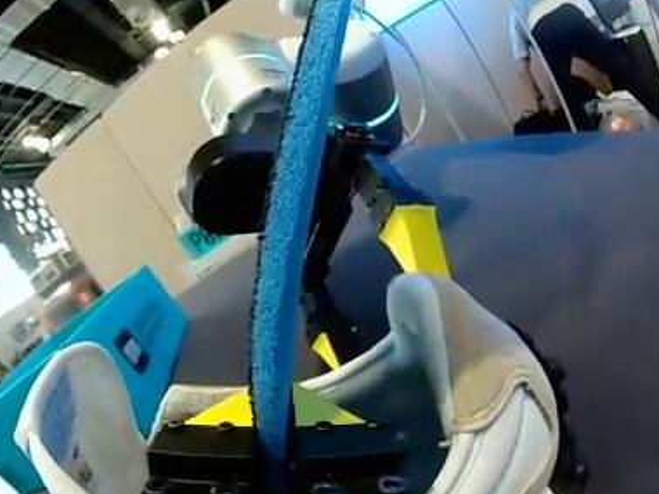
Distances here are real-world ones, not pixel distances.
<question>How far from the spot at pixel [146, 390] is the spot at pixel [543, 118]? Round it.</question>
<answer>approx 2.7 m</answer>
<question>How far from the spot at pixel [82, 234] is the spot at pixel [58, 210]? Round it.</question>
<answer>approx 0.3 m</answer>
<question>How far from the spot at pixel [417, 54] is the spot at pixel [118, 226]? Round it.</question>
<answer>approx 2.3 m</answer>
